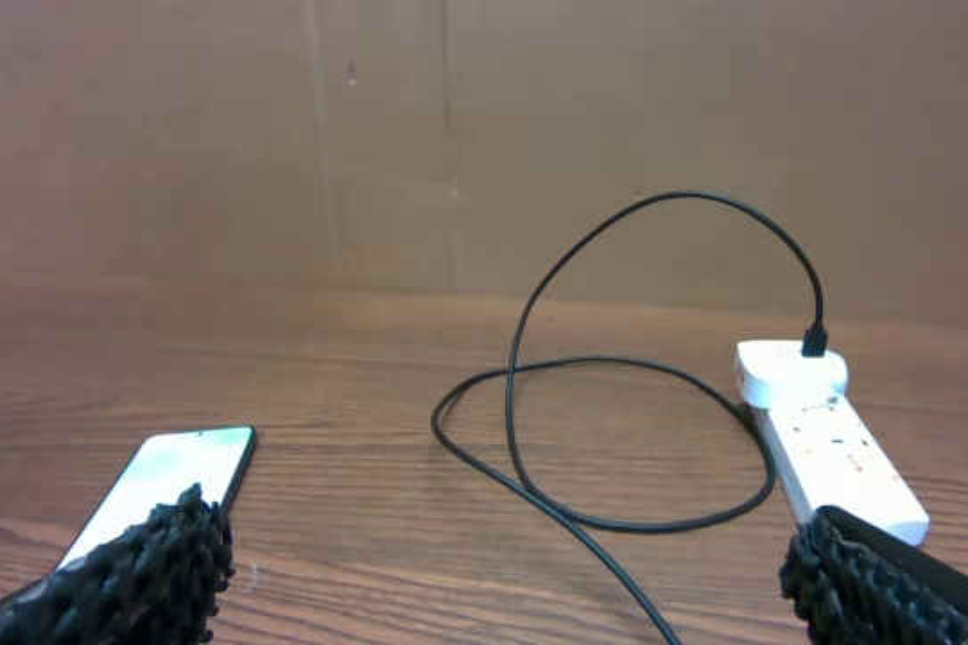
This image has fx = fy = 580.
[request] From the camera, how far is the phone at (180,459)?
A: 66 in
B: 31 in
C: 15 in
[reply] C
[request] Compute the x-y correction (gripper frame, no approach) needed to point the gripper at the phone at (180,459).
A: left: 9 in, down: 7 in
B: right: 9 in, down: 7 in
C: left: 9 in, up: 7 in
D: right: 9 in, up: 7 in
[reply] A
